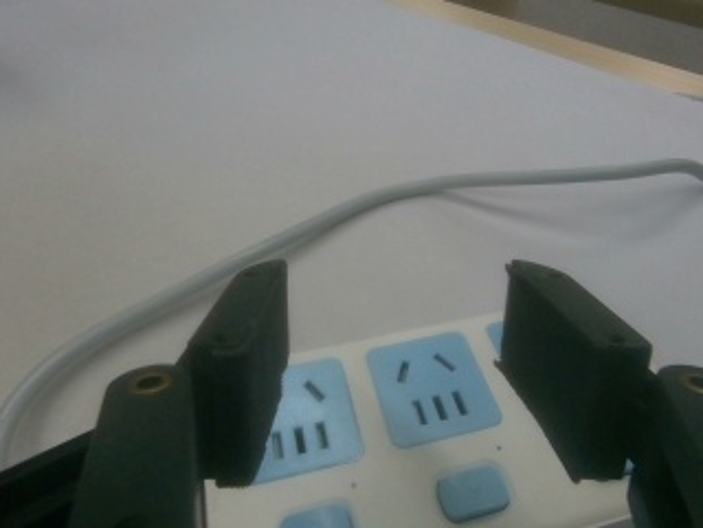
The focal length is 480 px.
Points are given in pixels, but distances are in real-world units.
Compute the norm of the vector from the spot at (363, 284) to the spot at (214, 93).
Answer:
198 millimetres
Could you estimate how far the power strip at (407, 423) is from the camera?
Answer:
137 millimetres
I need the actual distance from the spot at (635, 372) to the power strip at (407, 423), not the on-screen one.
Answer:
79 millimetres
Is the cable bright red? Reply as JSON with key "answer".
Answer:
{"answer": "no"}
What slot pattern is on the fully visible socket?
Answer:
It has two slanted slots above a row of three upright slots.
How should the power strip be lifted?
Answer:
By its body, not its cord
